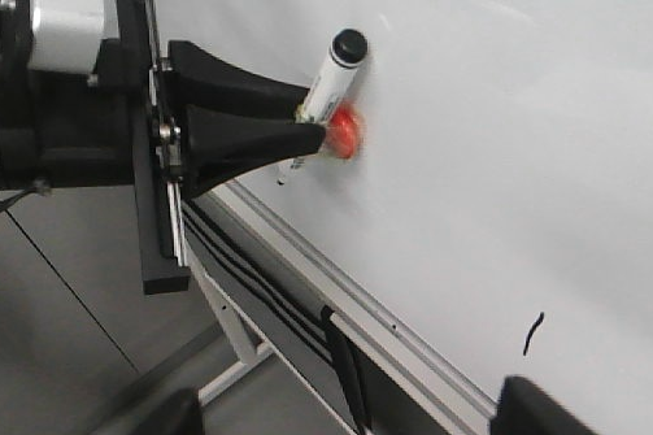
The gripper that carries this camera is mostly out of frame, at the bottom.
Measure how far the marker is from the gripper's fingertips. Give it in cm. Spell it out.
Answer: nineteen centimetres
